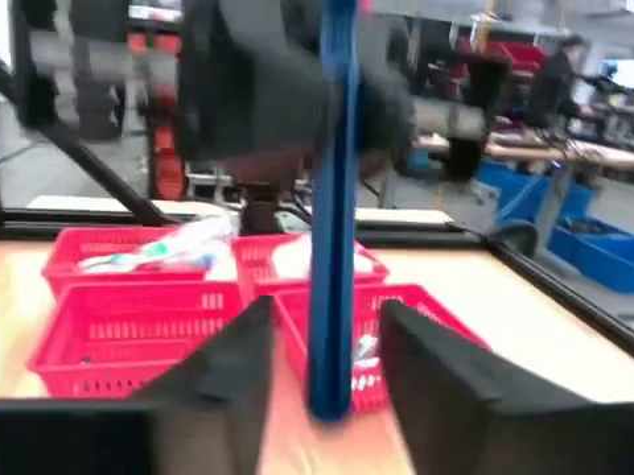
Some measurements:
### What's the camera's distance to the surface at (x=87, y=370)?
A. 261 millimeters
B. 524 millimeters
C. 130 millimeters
A

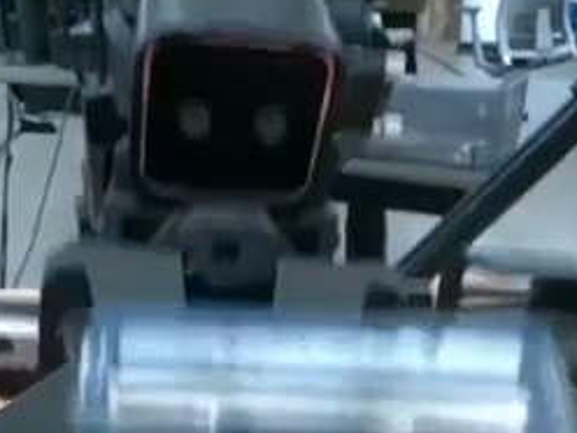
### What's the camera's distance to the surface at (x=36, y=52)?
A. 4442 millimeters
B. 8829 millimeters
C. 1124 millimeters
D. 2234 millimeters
C

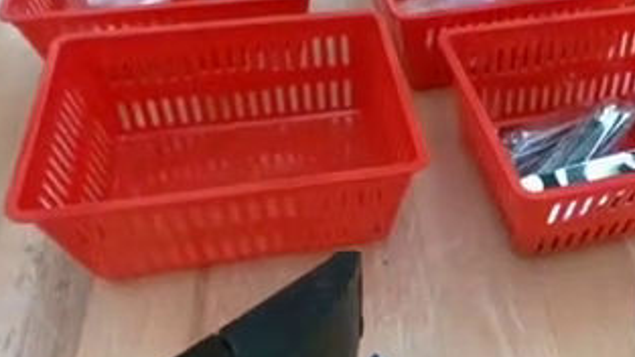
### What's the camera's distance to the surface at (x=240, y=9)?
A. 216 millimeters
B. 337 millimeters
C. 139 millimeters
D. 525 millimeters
B

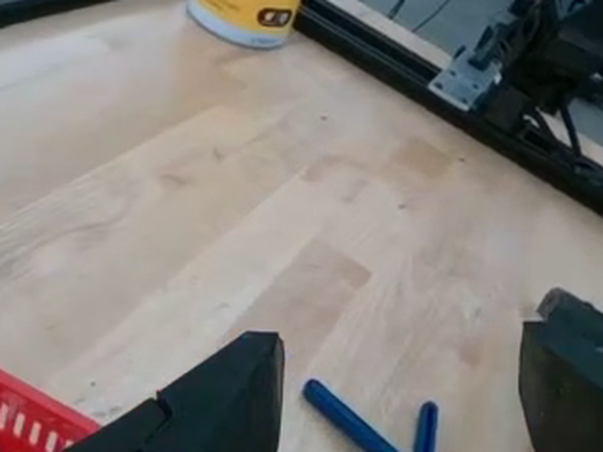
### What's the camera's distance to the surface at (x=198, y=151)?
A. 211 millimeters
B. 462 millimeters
B

